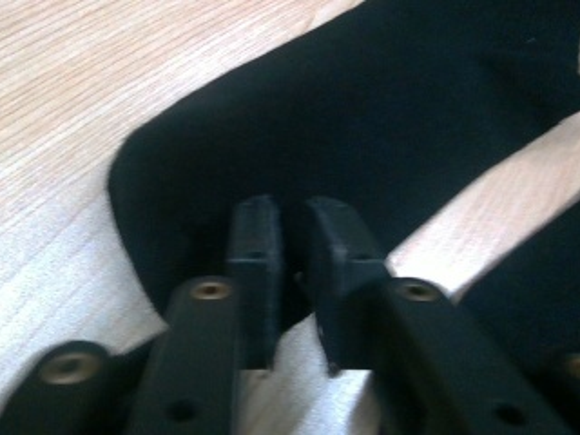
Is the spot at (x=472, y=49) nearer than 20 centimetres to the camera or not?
yes
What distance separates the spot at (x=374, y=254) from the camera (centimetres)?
7.8 centimetres
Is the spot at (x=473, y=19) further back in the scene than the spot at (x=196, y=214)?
yes
